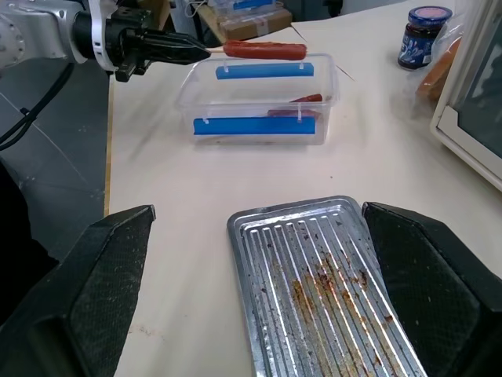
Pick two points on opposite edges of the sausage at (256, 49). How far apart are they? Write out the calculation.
Actual size ≈ 8.5 cm
Opposite edges: (223, 48), (306, 52)
Size in pixels = √((306 − 223)² + (52 − 48)²) = 83 px
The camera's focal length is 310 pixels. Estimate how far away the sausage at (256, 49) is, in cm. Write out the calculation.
Depth = focal length × actual size ÷ size in pixels = 310 × 8.5 ÷ 83 = 31.7 cm
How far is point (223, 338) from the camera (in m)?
0.240
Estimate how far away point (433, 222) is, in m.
0.074
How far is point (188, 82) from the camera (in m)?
0.429
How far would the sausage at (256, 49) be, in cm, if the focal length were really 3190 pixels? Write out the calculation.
Depth = focal length × actual size ÷ size in pixels = 3190 × 8.5 ÷ 83 = 326.7 cm
